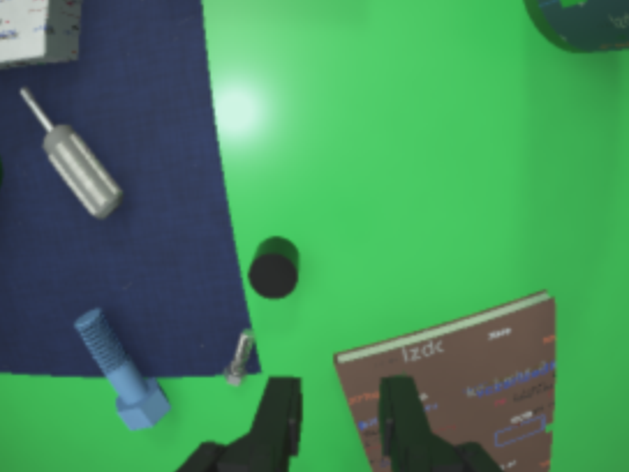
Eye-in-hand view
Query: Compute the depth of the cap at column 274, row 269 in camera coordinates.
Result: roughly 7.9 inches
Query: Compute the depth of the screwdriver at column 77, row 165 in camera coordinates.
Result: roughly 7.4 inches
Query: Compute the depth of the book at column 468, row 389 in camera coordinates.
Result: roughly 9.5 inches
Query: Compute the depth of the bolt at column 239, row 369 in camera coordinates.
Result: roughly 9.3 inches
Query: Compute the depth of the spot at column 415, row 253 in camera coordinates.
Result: roughly 8.9 inches
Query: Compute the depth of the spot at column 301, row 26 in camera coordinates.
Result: roughly 7.4 inches
